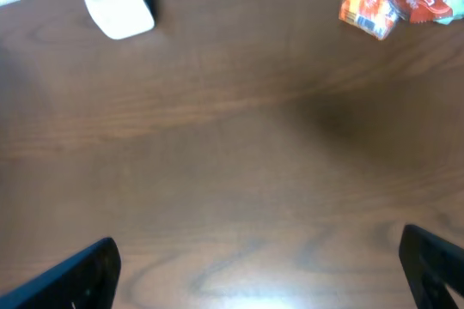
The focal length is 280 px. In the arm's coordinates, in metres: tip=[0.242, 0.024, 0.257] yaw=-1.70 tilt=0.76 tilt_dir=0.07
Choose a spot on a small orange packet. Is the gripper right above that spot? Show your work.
Small orange packet: at (369, 14)
Spot straight below the gripper: (292, 247)
Gap right in the picture ≈ 0.119 m
Gap up in the picture ≈ 0.301 m
Picture right, in the arm's axes = (cos(yaw), sin(yaw)) = (cos(-1.70), sin(-1.70)) = (-0.129, -0.992)
Picture up, in the arm's axes = (-sin(yaw), cos(yaw)) = (0.992, -0.129)
Move = gap right × picture right + gap up × picture up = 0.119 × (-0.129, -0.992) + 0.301 × (0.992, -0.129) = (0.283, -0.157) m
Target = tip + move = (0.242, 0.024) + (0.283, -0.157) = (0.525, -0.133) m
Distance to move = √(0.283² + (-0.157)²) = 0.324 m
Lined up (within 0.02 m)? 0.324 ≥ 0.02, so no
